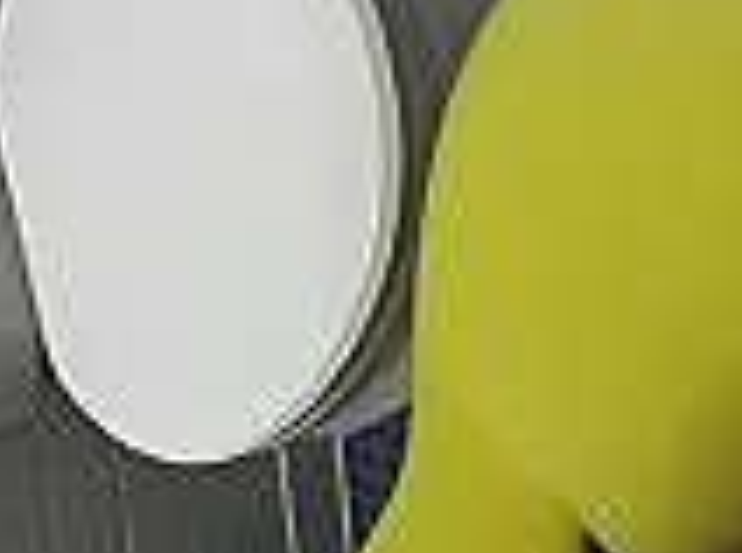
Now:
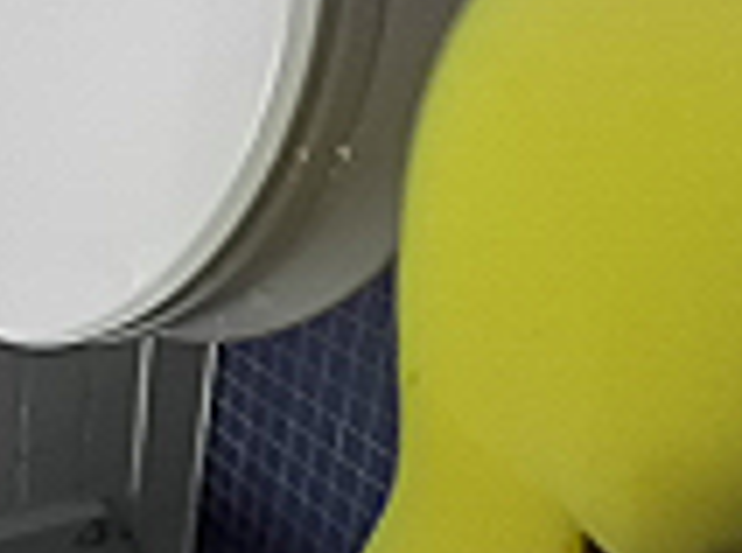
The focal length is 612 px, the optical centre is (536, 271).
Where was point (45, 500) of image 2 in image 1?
out of view
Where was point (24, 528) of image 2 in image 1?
out of view
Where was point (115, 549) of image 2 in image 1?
out of view
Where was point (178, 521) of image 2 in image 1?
out of view
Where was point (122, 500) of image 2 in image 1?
out of view
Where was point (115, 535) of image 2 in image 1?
out of view
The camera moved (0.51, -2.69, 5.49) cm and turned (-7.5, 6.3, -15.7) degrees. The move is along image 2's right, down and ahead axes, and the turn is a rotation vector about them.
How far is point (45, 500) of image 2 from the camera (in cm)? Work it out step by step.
Match in image 1: out of view, so can't triangulate
Estimated depth ≈ 90.9 cm
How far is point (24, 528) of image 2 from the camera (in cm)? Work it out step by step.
Match in image 1: out of view, so can't triangulate
Estimated depth ≈ 87.3 cm
